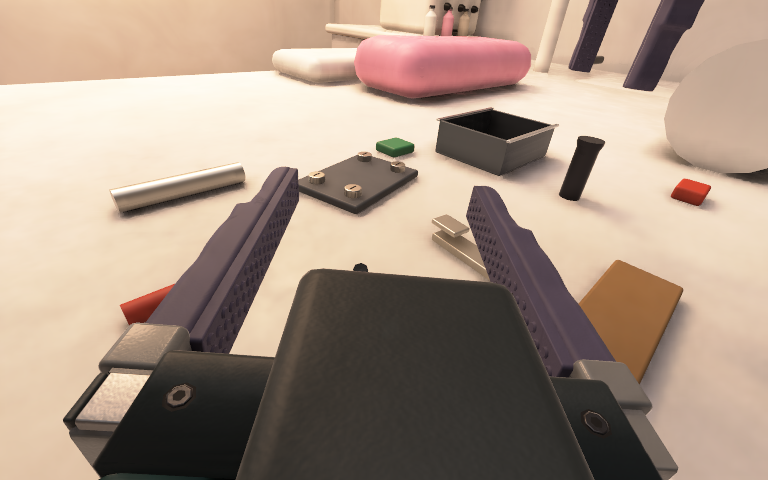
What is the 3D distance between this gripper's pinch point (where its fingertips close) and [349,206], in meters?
0.190

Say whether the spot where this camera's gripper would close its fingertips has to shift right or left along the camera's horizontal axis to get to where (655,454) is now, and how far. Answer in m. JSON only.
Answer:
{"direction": "right", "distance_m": 0.050}

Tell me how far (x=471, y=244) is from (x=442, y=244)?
0.082ft

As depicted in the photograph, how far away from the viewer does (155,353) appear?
2.74 inches

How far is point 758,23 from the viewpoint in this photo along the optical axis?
1.327m

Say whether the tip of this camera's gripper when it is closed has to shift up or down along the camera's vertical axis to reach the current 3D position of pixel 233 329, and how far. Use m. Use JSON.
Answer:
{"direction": "down", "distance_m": 0.047}

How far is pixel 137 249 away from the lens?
284 mm

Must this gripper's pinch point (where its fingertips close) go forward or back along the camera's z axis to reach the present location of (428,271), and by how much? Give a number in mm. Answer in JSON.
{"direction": "forward", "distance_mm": 120}

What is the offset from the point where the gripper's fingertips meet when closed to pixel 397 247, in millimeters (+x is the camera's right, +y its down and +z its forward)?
(11, 29, 145)

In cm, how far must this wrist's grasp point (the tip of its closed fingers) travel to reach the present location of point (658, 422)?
19.2

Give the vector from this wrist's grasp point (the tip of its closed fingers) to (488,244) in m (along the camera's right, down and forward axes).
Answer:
(0.040, 0.024, -0.030)

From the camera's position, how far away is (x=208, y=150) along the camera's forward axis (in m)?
0.472

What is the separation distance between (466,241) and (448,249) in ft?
0.061

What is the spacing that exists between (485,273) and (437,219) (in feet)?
0.218

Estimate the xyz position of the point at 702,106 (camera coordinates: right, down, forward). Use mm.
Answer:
(477, -200, 529)

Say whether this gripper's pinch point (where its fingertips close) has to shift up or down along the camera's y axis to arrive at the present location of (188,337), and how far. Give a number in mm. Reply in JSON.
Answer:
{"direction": "down", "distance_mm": 43}

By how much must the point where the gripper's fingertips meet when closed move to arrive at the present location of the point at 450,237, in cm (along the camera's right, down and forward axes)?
(5.9, 2.0, 15.1)

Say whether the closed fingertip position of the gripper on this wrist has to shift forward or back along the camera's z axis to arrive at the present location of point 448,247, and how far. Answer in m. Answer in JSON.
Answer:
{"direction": "forward", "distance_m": 0.142}

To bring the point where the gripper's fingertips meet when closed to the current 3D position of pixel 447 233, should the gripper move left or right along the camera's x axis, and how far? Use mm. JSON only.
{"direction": "right", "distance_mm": 58}

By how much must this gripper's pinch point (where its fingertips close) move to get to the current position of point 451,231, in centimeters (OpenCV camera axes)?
(5.7, 1.5, 13.6)
